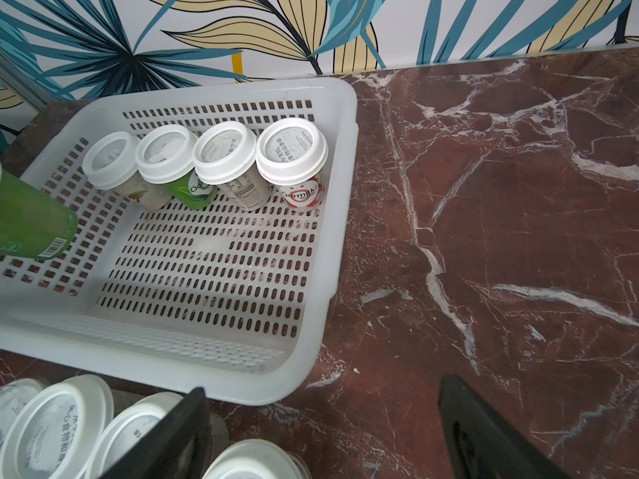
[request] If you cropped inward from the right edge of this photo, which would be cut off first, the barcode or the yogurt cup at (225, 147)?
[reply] the yogurt cup
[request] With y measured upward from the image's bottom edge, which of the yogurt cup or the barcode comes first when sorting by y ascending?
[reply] the barcode
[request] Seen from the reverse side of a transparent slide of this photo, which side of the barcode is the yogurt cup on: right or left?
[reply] left
